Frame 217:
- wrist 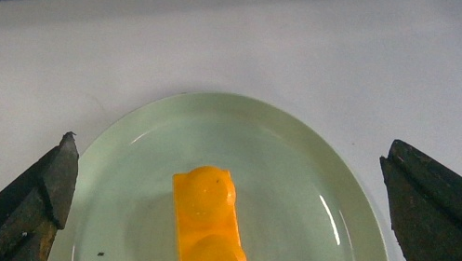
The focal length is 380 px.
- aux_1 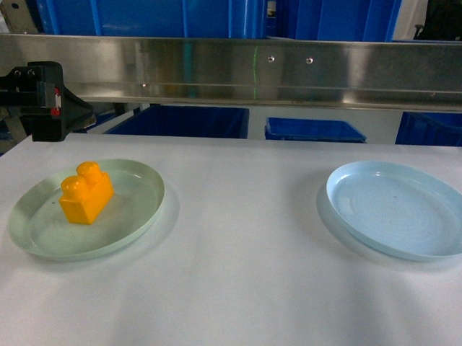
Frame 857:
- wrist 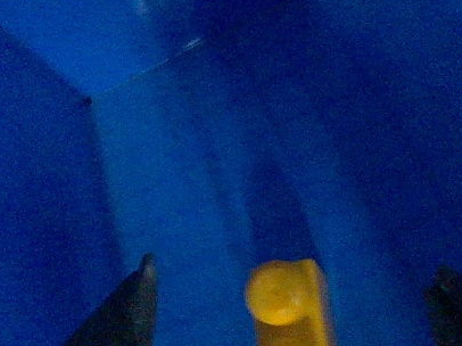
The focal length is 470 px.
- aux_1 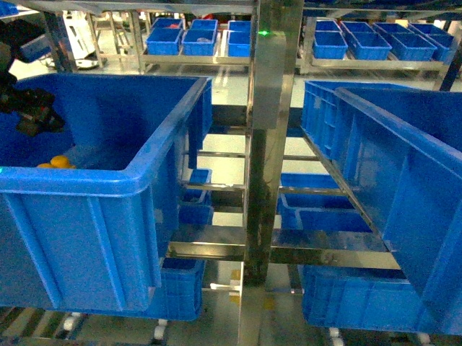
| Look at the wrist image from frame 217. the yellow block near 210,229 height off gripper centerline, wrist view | Down 7 centimeters |
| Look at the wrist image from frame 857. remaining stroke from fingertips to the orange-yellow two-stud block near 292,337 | 6 centimeters |
